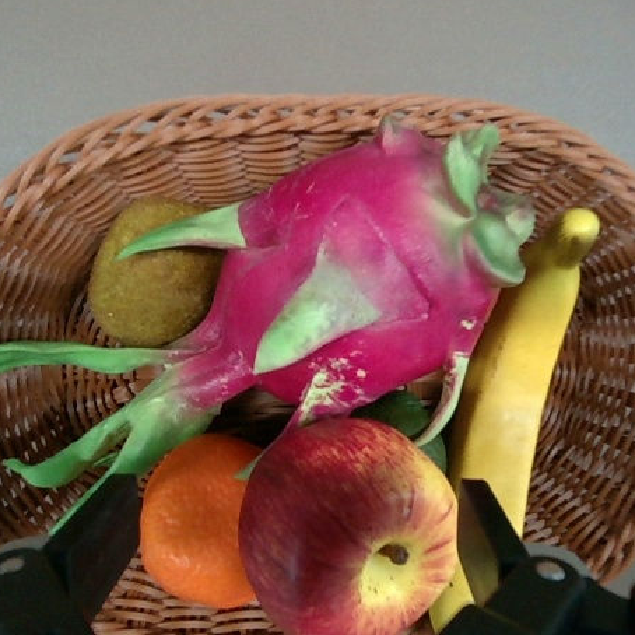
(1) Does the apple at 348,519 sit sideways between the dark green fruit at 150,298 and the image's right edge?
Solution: yes
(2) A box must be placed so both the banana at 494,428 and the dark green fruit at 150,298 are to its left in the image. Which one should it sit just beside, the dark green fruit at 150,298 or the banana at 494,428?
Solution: the banana
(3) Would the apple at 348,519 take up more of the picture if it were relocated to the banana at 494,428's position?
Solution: no
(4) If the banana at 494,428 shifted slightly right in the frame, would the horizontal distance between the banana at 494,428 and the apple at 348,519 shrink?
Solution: no
